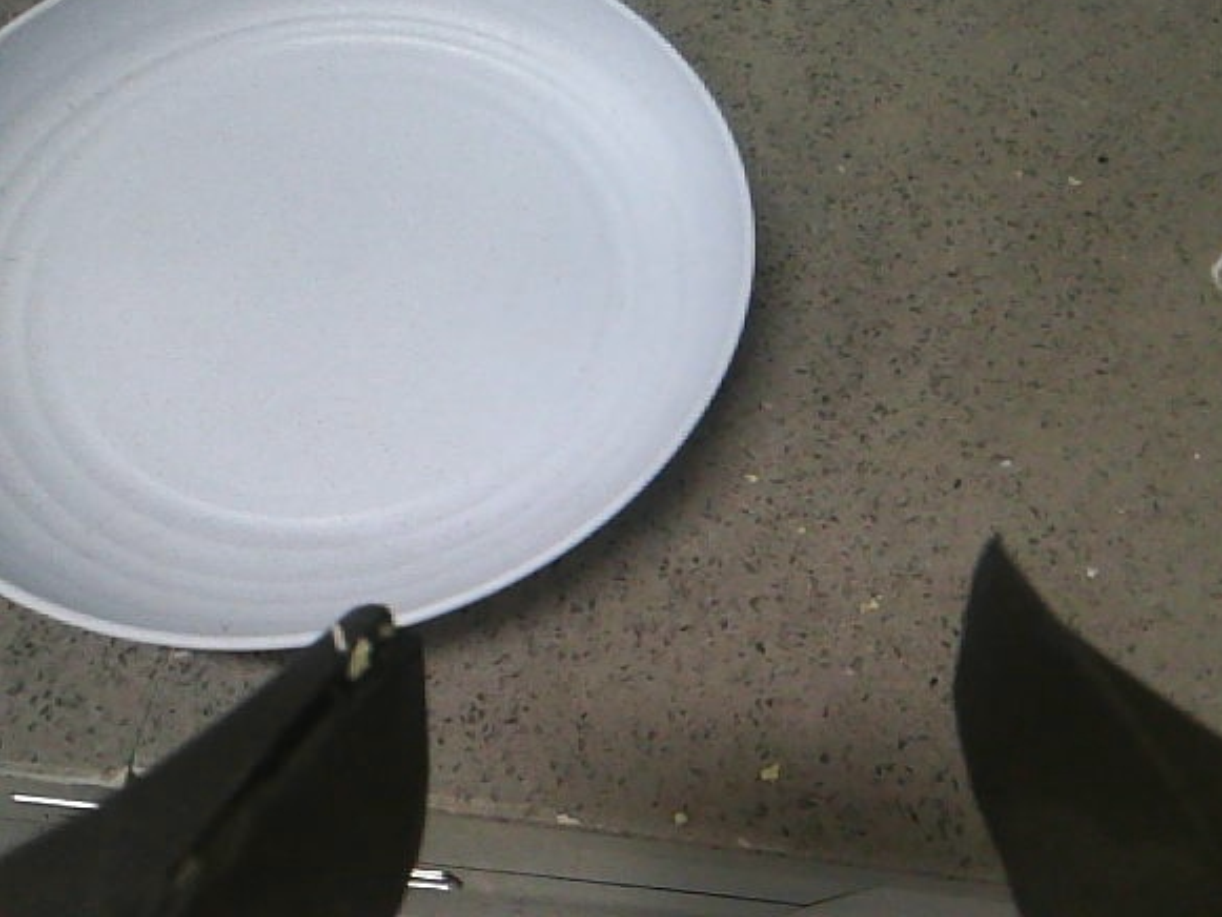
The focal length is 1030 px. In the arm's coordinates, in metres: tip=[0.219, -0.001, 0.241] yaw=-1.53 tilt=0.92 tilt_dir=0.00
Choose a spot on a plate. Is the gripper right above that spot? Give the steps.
Plate: at (379, 228)
Spot straight below the gripper: (661, 851)
Error right in the image ≈ -0.080 m
Error up in the image ≈ 0.165 m
Image right, in the arm's axes = (cos(yaw), sin(yaw)) = (cos(-1.53), sin(-1.53)) = (0.041, -0.999)
Image up, in the arm's axes = (-sin(yaw), cos(yaw)) = (0.999, 0.041)
Move = error right * image right + error up * image up = -0.080 * (0.041, -0.999) + 0.165 * (0.999, 0.041) = (0.162, 0.087) m
Target = tip + move = (0.219, -0.001) + (0.162, 0.087) = (0.381, 0.086) m
Length of the move = sqrt(0.162^2 + 0.087^2) = 0.184 m
Lined up (within 0.02 m)? 0.184 >= 0.02, so no
